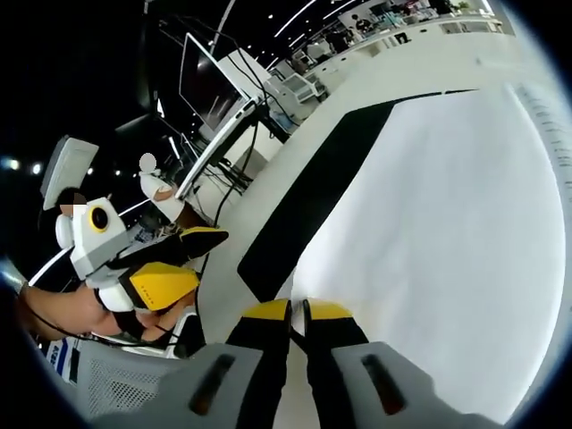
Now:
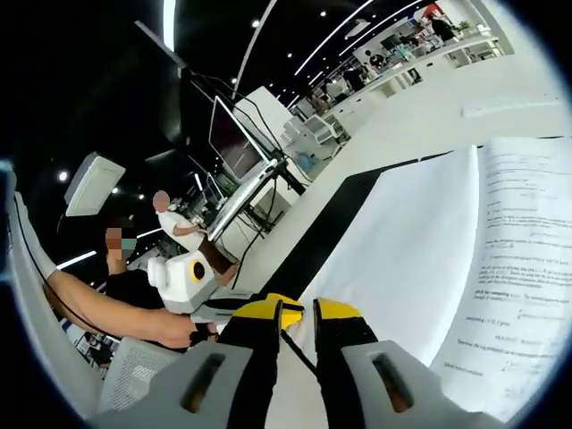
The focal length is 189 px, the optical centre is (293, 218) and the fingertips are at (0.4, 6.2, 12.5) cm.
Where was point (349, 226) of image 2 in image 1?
[360, 167]
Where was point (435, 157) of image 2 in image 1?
[462, 92]
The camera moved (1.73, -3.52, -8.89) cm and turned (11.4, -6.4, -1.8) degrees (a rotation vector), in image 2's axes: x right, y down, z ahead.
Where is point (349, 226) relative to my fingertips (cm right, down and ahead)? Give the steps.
Match in image 1: (360, 167)
Lens distortion: too large to triangulate
Depth by eye ≈ 27.4 cm
Right of the camera ≈ 8.3 cm
Down from the camera ≈ 1.2 cm
Offset = (right, down, depth) - fingertips = (8.3, 1.2, 27.4) - (0.4, 6.2, 12.5) = (7.9, -5.0, 14.9) cm
If I closed now, would that point be between the fingertips? no
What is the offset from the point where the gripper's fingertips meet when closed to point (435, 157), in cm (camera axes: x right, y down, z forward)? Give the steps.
Match in image 1: (462, 92)
Lens distortion: too large to triangulate
Depth by eye ≈ 20.8 cm
Right of the camera ≈ 20.8 cm
Down from the camera ≈ -8.9 cm
Offset = (right, down, depth) - fingertips = (20.8, -8.9, 20.8) - (0.4, 6.2, 12.5) = (20.4, -15.1, 8.3) cm
If I closed now, would that point be between the fingertips? no
